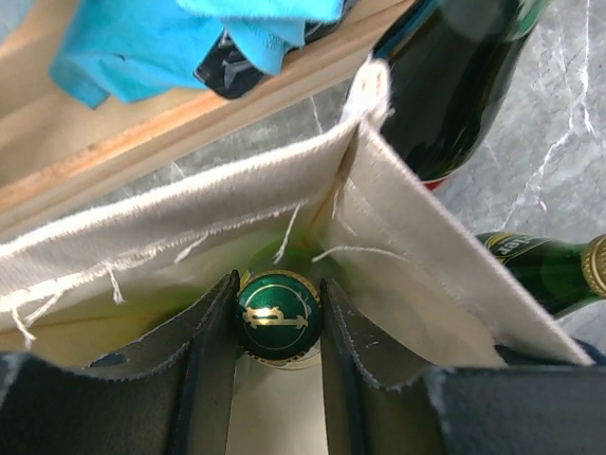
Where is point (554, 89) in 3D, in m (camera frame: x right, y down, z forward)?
(0.228, -0.125, 0.376)

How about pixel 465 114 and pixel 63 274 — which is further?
pixel 465 114

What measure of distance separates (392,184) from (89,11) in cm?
36.4

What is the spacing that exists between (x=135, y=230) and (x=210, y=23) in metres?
0.327

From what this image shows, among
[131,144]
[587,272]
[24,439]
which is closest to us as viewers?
[24,439]

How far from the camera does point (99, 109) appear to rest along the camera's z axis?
349 millimetres

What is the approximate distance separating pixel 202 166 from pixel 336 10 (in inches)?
8.93

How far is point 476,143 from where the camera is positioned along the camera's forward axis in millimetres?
168

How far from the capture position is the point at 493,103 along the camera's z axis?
0.141 meters

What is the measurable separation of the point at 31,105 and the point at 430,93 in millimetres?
350

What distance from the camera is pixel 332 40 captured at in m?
0.319

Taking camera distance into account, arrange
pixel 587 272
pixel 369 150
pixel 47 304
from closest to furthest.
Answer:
pixel 369 150, pixel 47 304, pixel 587 272

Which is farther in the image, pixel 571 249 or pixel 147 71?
pixel 147 71

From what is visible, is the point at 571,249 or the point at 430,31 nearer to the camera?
the point at 430,31

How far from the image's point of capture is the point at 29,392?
0.032 meters

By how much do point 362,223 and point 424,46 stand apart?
62 millimetres

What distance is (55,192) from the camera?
29.8 cm

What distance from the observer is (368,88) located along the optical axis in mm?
78

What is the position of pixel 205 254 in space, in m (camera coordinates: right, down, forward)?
(-0.028, 0.008, 0.117)

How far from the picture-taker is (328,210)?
113mm

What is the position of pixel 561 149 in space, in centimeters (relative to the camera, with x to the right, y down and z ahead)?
(22.7, -6.8, 36.5)

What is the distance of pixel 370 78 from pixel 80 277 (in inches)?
3.19

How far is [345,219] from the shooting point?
11.1 cm
